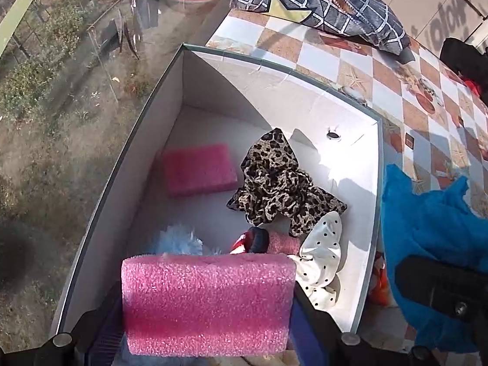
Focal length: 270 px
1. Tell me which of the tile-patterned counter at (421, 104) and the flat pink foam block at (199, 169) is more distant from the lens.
the tile-patterned counter
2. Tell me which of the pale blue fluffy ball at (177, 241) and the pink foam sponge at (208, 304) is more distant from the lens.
the pale blue fluffy ball
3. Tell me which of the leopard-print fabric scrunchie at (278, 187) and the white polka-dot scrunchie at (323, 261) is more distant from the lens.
the leopard-print fabric scrunchie
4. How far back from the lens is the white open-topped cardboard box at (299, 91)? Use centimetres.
22.7 centimetres
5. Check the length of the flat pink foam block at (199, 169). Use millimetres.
71 millimetres
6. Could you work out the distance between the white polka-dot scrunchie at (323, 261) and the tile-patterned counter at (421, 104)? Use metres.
0.415 metres
